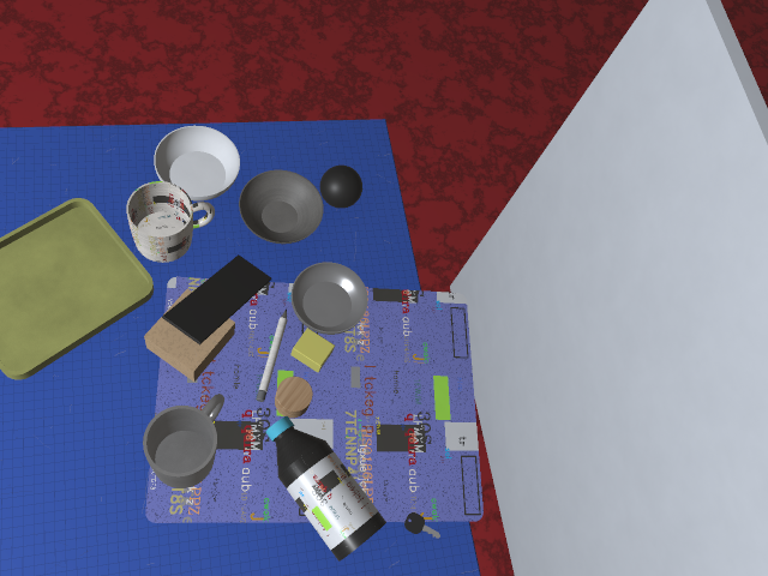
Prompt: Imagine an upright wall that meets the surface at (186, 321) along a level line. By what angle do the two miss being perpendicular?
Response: 25 degrees

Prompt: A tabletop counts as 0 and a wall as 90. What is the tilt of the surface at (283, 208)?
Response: 2 degrees

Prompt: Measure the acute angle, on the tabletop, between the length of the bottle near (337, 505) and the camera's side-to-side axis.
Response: 51 degrees

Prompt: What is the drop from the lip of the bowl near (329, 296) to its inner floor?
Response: 23 mm

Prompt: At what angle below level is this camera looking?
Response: 63 degrees

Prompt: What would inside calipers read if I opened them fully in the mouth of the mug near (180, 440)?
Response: 66 mm

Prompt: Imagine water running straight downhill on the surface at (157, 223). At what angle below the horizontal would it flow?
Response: 0 degrees

